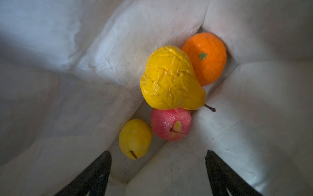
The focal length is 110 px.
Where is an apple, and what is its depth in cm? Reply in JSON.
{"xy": [170, 125], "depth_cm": 14.6}
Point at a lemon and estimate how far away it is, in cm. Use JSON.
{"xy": [135, 138], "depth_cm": 16.4}
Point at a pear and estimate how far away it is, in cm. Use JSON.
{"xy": [170, 80], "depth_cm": 10.5}
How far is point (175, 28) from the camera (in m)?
0.132
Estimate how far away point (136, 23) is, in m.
0.100
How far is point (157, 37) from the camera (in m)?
0.125
